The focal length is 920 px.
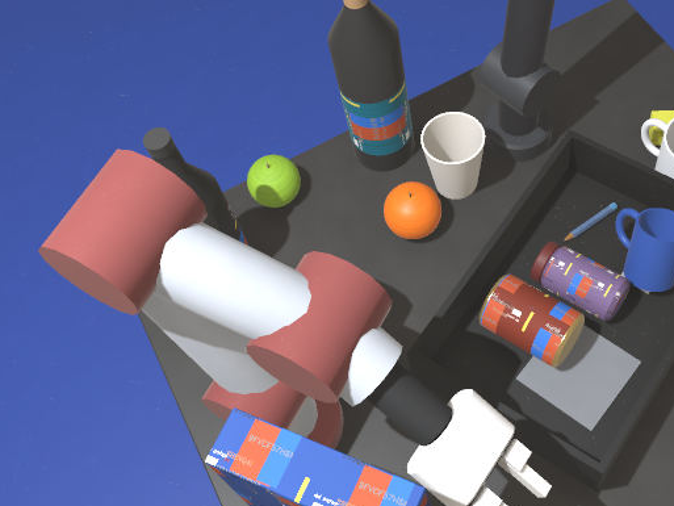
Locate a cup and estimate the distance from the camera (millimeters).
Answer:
(452, 146), 1258 millimeters

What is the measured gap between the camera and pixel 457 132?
1.234 meters

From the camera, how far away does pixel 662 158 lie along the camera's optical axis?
1.160 m

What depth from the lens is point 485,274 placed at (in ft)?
3.834

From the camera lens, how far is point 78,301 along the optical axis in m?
2.054

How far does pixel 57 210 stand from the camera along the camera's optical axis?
218.3cm

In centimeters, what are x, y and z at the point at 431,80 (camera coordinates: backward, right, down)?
(-220.0, 22.8, -41.5)

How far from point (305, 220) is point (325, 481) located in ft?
1.788

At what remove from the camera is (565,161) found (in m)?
1.228

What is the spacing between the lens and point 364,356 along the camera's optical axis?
0.830 metres

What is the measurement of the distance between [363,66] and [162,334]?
0.443 m

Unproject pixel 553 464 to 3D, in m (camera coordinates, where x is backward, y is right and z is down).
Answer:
(-1.068, 0.255, 0.249)

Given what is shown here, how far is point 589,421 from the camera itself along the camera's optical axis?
1081 mm
